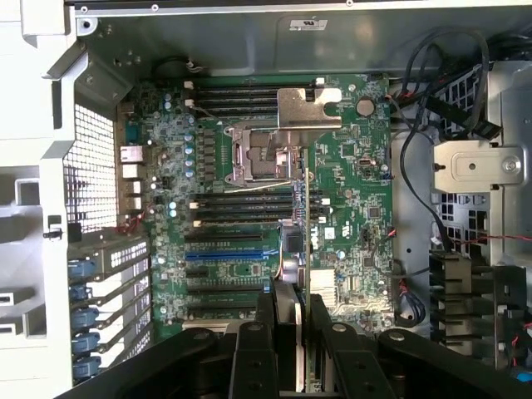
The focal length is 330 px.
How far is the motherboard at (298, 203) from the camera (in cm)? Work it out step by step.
Actual size ≈ 28.4 cm
Edges: (145, 209), (391, 200)
Size in the image = sqrt((391 - 145)^2 + (209 - 200)^2) = 246 px
Depth = focal length * actual size / size in the image = 330 * 28.4 / 246 = 38.1 cm
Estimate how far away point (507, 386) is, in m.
0.079
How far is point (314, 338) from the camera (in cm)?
12.5
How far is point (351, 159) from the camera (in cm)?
38.0
